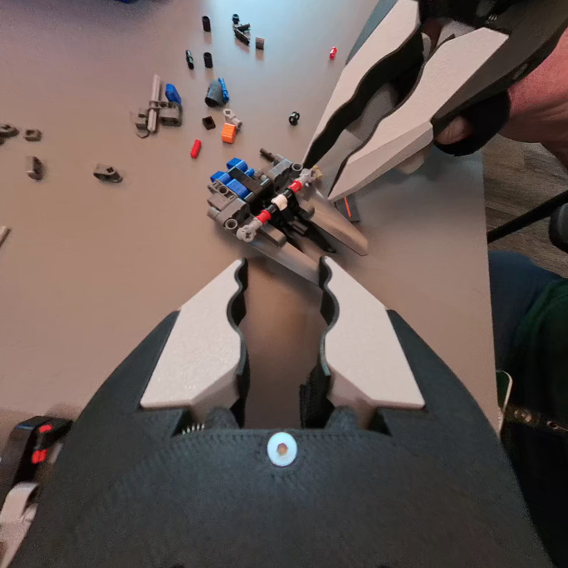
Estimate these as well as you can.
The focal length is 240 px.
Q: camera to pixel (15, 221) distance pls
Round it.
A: around 6 in
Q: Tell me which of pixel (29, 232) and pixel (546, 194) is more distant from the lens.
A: pixel (546, 194)
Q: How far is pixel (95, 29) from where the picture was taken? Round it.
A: around 8 in
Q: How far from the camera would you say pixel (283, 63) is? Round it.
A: around 9 in
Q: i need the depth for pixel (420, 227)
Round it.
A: around 8 in
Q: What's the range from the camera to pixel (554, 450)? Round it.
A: around 6 in
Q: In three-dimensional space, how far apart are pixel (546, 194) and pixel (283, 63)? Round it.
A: around 72 in
